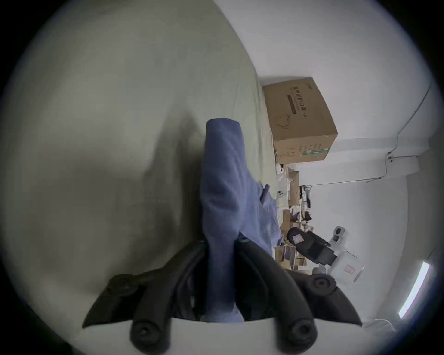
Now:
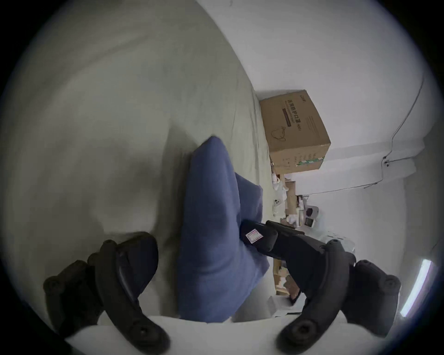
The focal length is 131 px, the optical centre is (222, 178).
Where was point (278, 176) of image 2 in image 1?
[282, 166]
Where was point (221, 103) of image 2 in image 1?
[219, 83]
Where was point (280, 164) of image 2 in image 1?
[284, 153]
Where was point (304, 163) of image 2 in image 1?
[309, 154]
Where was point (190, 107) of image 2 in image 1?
[177, 84]
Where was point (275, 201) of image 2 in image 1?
[278, 192]
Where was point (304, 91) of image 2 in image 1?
[311, 78]
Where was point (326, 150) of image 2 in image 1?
[332, 141]
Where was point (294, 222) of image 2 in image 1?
[297, 213]
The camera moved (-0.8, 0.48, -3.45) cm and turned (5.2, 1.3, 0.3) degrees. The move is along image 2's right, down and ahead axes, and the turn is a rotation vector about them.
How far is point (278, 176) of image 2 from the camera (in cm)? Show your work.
Same point in image 1: (282, 166)
Lens distortion: small
Without the rotation = (282, 166) rotated by (-5.2, -1.3, -0.3) degrees = (278, 178)
Shift in y = 178 - 176 = 2 px, too small to triangulate
Estimated depth ≈ 134.6 cm
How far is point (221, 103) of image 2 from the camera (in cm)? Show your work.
Same point in image 1: (219, 83)
Lens distortion: too large to triangulate
Estimated depth ≈ 23.4 cm
